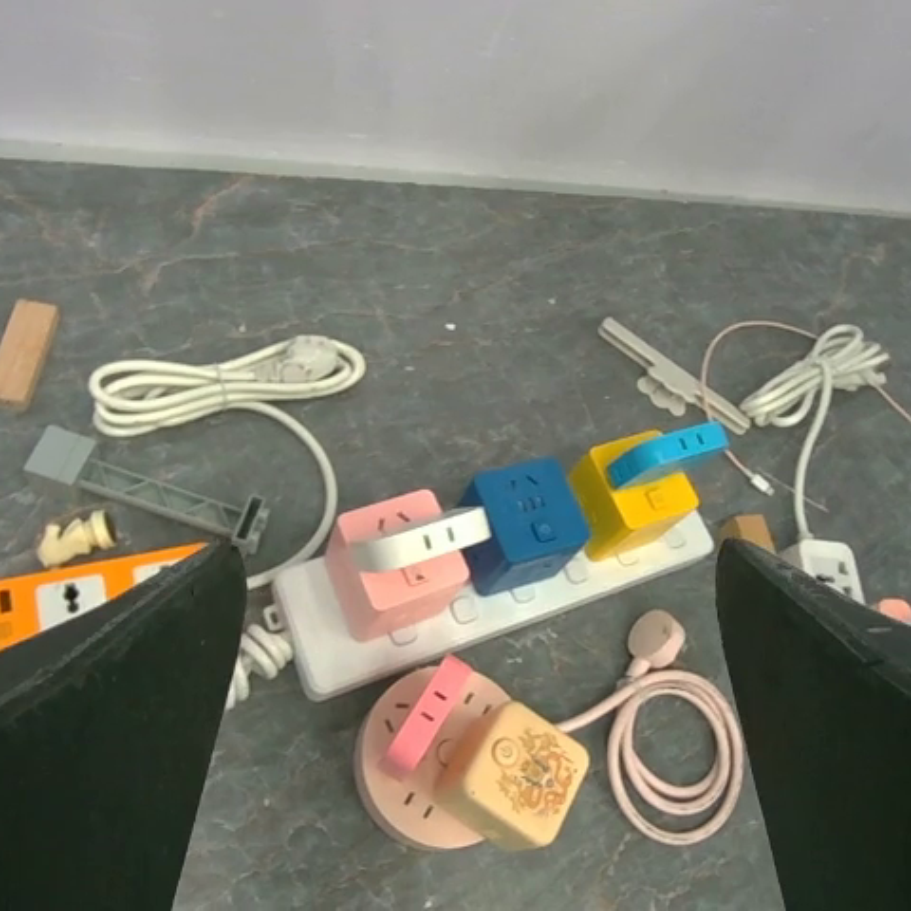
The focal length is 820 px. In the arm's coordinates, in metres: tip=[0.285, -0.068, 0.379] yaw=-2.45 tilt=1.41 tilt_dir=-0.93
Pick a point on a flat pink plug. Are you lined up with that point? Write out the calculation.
Flat pink plug: at (426, 712)
Going straight down, the gripper lands at: (298, 808)
Error right in the picture ≈ 0.053 m
Error up in the picture ≈ 0.038 m
Picture right, in the arm's axes = (cos(yaw), sin(yaw)) = (cos(-2.45), sin(-2.45)) = (-0.770, -0.638)
Picture up, in the arm's axes = (-sin(yaw), cos(yaw)) = (0.638, -0.770)
Move = error right × picture right + error up × picture up = 0.053 × (-0.770, -0.638) + 0.038 × (0.638, -0.770) = (-0.017, -0.063) m
New position = tip + move = (0.285, -0.068) + (-0.017, -0.063) = (0.268, -0.131) m
Distance to move = √((-0.017)² + (-0.063)²) = 0.065 m
Lined up (within 0.02 m)? 0.065 ≥ 0.02, so no
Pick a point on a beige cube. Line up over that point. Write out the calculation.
Beige cube: at (515, 775)
Going straight down, the gripper lands at: (298, 808)
Error right in the picture ≈ 0.100 m
Error up in the picture ≈ 0.009 m
Picture right, in the arm's axes = (cos(yaw), sin(yaw)) = (cos(-2.45), sin(-2.45)) = (-0.770, -0.638)
Picture up, in the arm's axes = (-sin(yaw), cos(yaw)) = (0.638, -0.770)
Move = error right × picture right + error up × picture up = 0.100 × (-0.770, -0.638) + 0.009 × (0.638, -0.770) = (-0.071, -0.071) m
New position = tip + move = (0.285, -0.068) + (-0.071, -0.071) = (0.214, -0.139) m
Distance to move = √((-0.071)² + (-0.071)²) = 0.100 m
Already lined up (within 0.02 m)? 0.100 ≥ 0.02, so no
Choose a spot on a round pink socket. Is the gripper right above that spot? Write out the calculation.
Round pink socket: at (391, 794)
Going straight down, the gripper lands at: (298, 808)
Error right in the picture ≈ 0.048 m
Error up in the picture ≈ 0.006 m
Picture right, in the arm's axes = (cos(yaw), sin(yaw)) = (cos(-2.45), sin(-2.45)) = (-0.770, -0.638)
Picture up, in the arm's axes = (-sin(yaw), cos(yaw)) = (0.638, -0.770)
Move = error right × picture right + error up × picture up = 0.048 × (-0.770, -0.638) + 0.006 × (0.638, -0.770) = (-0.033, -0.035) m
New position = tip + move = (0.285, -0.068) + (-0.033, -0.035) = (0.252, -0.103) m
Distance to move = √((-0.033)² + (-0.035)²) = 0.048 m
Lined up (within 0.02 m)? 0.048 ≥ 0.02, so no
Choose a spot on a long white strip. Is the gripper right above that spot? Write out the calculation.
Long white strip: at (312, 655)
Going straight down, the gripper lands at: (298, 808)
Error right in the picture ≈ -0.003 m
Error up in the picture ≈ 0.078 m
Picture right, in the arm's axes = (cos(yaw), sin(yaw)) = (cos(-2.45), sin(-2.45)) = (-0.770, -0.638)
Picture up, in the arm's axes = (-sin(yaw), cos(yaw)) = (0.638, -0.770)
Move = error right × picture right + error up × picture up = -0.003 × (-0.770, -0.638) + 0.078 × (0.638, -0.770) = (0.052, -0.058) m
New position = tip + move = (0.285, -0.068) + (0.052, -0.058) = (0.337, -0.126) m
Distance to move = √(0.052² + (-0.058)²) = 0.078 m
Lined up (within 0.02 m)? 0.078 ≥ 0.02, so no
